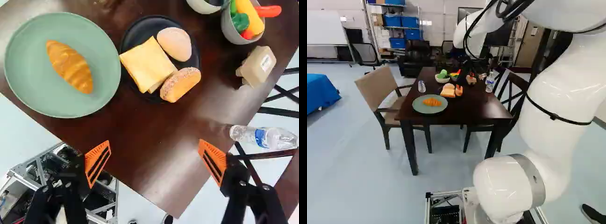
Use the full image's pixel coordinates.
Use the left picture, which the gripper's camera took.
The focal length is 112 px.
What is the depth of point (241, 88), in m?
0.44
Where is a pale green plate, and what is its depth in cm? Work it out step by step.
Location: (102, 55)
Edge pixels: (62, 12), (62, 117)
Size in the image = 117 - 12 = 105 px
Real size ≈ 25.7 cm
Distance from the camera = focal length × real size / size in the image = 112 × 25.7 / 105 = 27.4 cm
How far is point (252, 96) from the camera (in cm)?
45.9
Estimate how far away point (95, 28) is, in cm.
28.2
